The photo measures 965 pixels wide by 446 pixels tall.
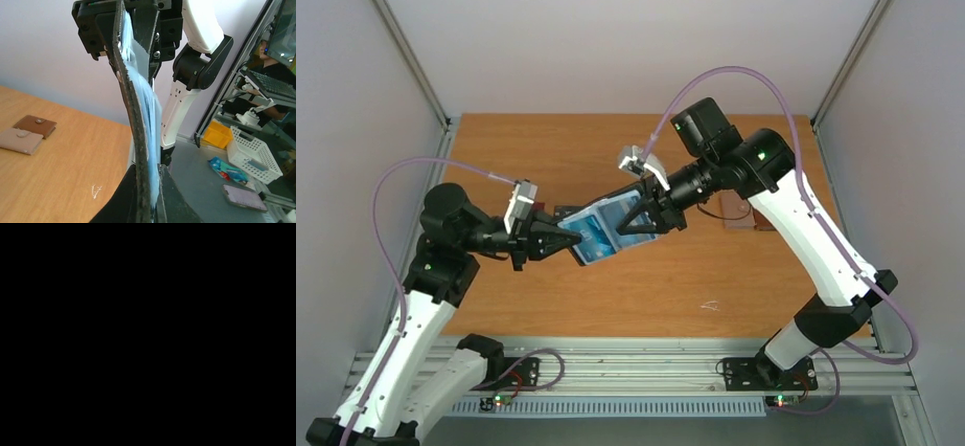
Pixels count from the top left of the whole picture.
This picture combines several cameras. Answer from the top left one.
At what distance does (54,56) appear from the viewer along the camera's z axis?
74.2 cm

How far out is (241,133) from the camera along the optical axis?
1.022 meters

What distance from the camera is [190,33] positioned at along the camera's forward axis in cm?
35.4

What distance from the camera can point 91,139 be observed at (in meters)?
0.667

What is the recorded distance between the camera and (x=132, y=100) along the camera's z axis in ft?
0.262

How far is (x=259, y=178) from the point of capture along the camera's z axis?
31.53 inches

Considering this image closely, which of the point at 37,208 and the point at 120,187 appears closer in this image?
the point at 120,187

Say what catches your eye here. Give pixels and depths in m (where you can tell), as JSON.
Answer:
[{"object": "credit cards", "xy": [151, 108]}, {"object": "brown wallet", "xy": [36, 126], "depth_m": 0.601}]

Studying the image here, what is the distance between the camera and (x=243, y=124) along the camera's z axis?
4.309ft

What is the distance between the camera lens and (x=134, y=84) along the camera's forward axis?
0.085 meters

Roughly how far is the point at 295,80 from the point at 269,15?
334 millimetres

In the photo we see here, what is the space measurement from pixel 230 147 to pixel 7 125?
929 mm

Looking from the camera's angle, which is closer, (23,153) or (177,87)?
(177,87)

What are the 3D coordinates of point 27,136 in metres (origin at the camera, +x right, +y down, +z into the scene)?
(-0.364, 0.080, 0.550)

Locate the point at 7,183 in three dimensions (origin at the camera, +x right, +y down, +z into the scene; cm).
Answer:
(-33.3, 17.5, 42.9)

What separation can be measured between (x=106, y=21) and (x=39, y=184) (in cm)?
46.8

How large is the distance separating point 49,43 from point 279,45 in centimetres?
83.6

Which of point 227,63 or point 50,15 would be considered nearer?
point 50,15
